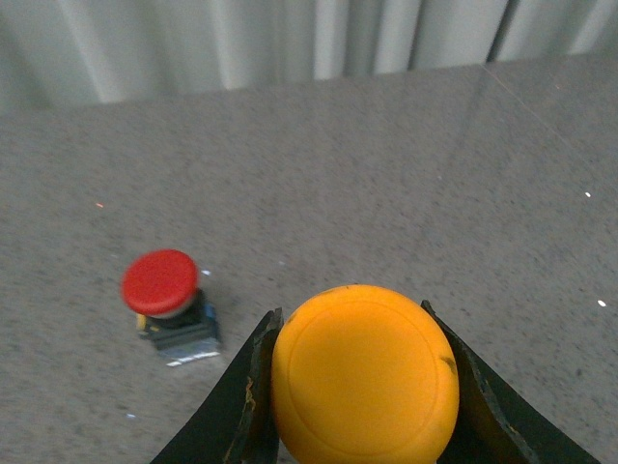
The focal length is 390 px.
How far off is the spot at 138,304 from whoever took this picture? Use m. 0.184 m
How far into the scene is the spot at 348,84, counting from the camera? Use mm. 486 mm
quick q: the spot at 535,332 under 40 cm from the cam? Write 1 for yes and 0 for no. 1
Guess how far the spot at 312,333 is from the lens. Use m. 0.077 m
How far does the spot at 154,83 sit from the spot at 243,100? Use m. 0.103 m
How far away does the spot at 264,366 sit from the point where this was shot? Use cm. 7.4 cm
